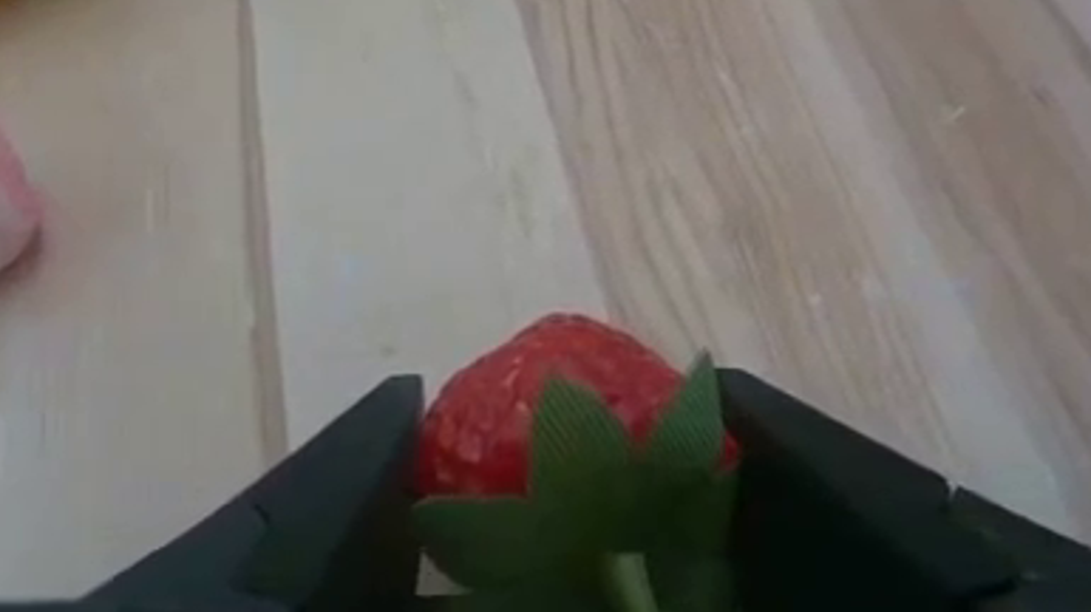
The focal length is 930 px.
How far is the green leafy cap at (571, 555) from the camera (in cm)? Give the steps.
Real size ≈ 2.8 cm
Endpoints: (429, 555), (724, 555)
Size in pixels = 724 − 429 = 295 px
Distance from the camera = focal length × real size ÷ size in pixels = 930 × 2.8 ÷ 295 = 8.8 cm
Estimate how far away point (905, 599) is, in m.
0.065
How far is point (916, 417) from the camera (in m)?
0.108
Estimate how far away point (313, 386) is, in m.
0.120
